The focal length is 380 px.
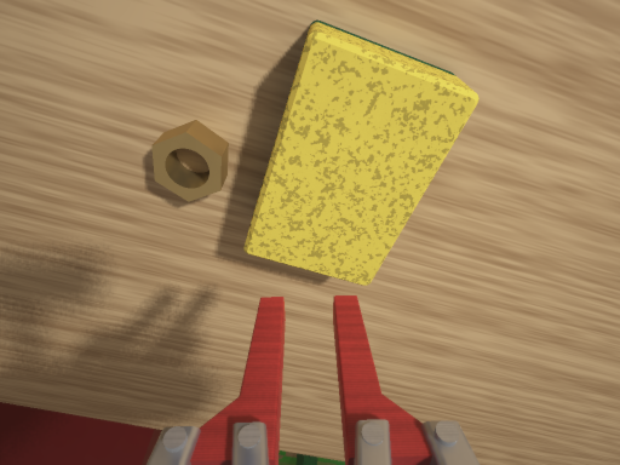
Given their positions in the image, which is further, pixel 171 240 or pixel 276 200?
pixel 171 240

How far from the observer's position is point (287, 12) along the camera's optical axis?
0.515 ft

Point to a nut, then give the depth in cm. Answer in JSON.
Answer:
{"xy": [179, 173], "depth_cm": 19.2}

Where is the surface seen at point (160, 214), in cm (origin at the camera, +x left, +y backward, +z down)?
(8.6, -21.7, -1.0)

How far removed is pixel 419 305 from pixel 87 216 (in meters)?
0.214

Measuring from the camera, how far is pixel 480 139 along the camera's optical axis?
0.612 ft

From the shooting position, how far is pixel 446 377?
0.987 ft

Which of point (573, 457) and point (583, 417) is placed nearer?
point (583, 417)

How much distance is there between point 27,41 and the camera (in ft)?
0.545

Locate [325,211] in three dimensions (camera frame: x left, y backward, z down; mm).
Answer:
(-7, -173, -10)

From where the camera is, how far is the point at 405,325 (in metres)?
0.266

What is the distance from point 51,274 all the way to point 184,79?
16.5 cm

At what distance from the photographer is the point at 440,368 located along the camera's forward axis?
294 mm

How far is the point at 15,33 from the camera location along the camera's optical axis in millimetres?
164

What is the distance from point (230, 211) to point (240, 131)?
1.89 inches

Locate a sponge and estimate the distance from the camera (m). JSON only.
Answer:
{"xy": [354, 154], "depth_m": 0.156}

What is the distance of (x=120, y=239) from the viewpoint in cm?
22.8

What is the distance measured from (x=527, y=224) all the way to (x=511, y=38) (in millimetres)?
102

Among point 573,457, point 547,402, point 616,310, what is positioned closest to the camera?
point 616,310
